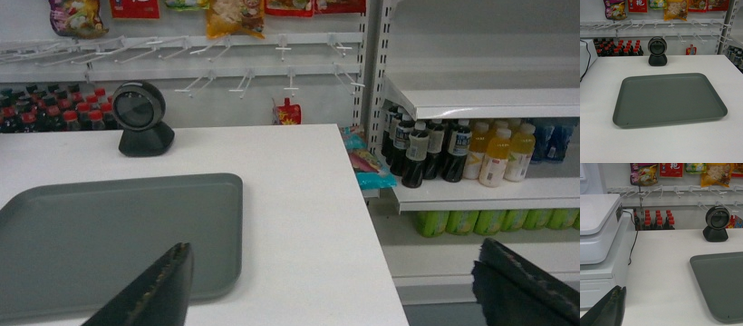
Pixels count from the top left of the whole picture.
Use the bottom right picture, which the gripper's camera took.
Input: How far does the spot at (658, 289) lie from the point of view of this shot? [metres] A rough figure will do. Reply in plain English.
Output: Roughly 0.44 meters from the viewpoint.
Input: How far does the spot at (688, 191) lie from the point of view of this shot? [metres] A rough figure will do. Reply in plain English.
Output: Roughly 1.12 meters from the viewpoint.
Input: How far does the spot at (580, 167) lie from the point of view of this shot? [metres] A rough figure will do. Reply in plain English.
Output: Roughly 0.56 meters from the viewpoint.
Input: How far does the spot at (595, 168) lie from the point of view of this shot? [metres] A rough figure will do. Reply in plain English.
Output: Roughly 0.59 meters from the viewpoint.
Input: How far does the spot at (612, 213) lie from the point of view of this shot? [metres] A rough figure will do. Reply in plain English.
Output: Roughly 0.44 meters from the viewpoint.
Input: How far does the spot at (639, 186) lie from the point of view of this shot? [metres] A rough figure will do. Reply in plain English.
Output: Roughly 1.09 meters from the viewpoint.
